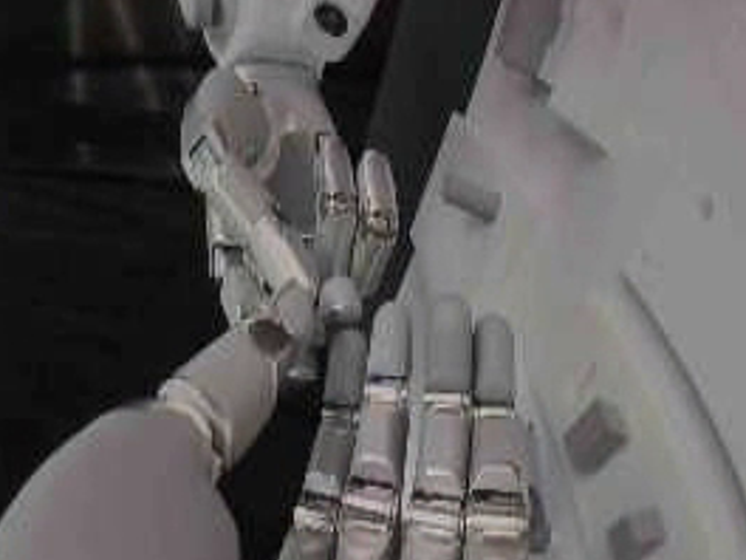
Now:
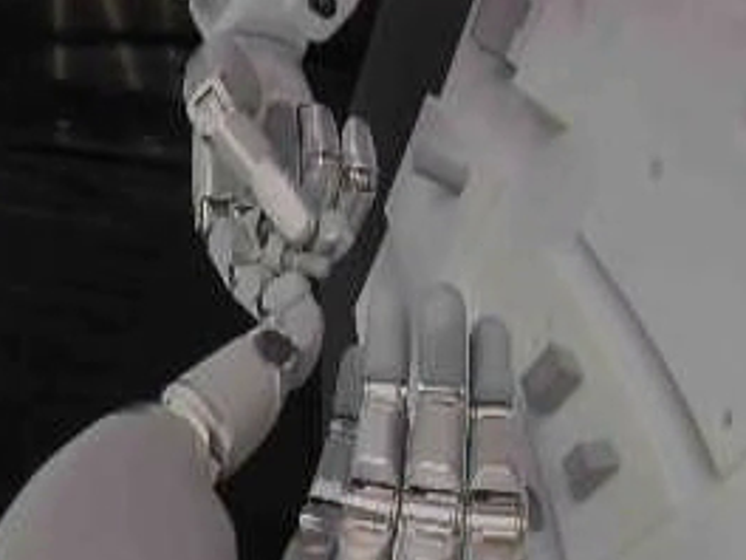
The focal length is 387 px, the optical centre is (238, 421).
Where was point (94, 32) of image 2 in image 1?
[112, 56]
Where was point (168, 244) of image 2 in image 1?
[190, 267]
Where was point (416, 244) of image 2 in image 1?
[445, 275]
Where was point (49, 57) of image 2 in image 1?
[68, 83]
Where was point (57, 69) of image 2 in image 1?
[77, 94]
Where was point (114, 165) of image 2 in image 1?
[135, 188]
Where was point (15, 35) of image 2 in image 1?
[33, 61]
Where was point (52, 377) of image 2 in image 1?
[74, 403]
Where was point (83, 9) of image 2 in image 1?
[100, 34]
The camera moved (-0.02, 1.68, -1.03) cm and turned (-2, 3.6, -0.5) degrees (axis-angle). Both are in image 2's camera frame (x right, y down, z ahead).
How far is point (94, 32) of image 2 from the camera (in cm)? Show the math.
Match in image 1: (112, 56)
Lens distortion: too large to triangulate
Depth ≈ 101.1 cm
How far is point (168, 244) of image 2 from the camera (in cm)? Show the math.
Match in image 1: (190, 267)
Lens distortion: too large to triangulate
Depth ≈ 116.9 cm
